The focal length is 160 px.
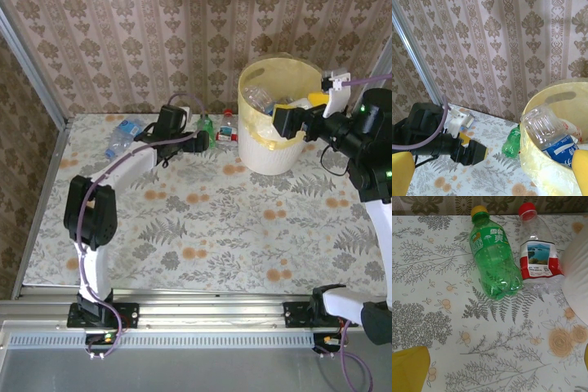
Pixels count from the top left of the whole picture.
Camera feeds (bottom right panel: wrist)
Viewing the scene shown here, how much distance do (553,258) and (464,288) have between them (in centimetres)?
16.3

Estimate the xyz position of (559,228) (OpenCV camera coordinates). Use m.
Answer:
(0.156, -0.146, 0.342)

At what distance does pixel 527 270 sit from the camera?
24.8cm

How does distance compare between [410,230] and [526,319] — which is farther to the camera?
[410,230]

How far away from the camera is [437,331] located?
0.235 meters

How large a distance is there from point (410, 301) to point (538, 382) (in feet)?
0.738

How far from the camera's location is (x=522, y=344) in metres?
0.244

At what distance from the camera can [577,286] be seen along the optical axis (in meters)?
0.242

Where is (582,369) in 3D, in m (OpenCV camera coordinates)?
(0.149, 0.121, 0.242)

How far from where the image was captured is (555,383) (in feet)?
0.755

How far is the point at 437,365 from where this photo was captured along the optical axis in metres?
0.220

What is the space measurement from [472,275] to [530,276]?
0.098 metres

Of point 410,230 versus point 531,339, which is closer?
point 531,339

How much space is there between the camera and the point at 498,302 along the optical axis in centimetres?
26.3

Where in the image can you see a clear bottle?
(539, 253)

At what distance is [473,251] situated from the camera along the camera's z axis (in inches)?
9.74

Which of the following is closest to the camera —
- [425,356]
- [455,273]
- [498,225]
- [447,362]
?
[425,356]

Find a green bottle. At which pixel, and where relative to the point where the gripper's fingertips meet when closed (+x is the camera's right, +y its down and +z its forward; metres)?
(493, 261), offset (-0.004, -0.080, 0.131)

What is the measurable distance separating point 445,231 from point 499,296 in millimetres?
160
